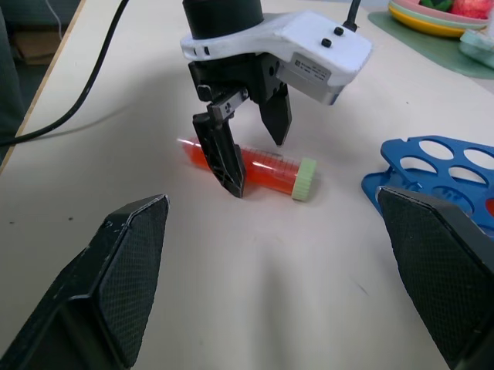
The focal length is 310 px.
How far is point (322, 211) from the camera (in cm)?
23.8
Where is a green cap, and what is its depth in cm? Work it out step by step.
Position in the image: (306, 173)
Opposite edges: (298, 199), (309, 158)
Span in the image = sqrt((309 - 298)^2 + (199 - 158)^2) = 42 px
Actual span: about 3.4 cm
Distance from the camera = focal length * actual span / span in the image = 310 * 3.4 / 42 = 25.1 cm
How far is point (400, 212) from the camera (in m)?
0.09
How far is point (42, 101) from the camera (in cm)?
30.3
